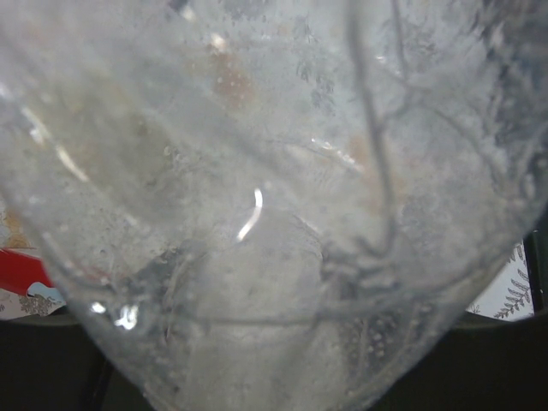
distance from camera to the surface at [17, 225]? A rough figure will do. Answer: about 16 inches
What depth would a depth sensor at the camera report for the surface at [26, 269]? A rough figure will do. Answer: about 13 inches
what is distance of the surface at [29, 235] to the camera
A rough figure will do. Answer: about 15 inches
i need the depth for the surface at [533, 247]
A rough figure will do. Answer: about 11 inches
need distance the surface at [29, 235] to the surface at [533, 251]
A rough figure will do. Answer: about 20 inches
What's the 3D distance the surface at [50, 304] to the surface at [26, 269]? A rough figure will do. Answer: about 3 inches
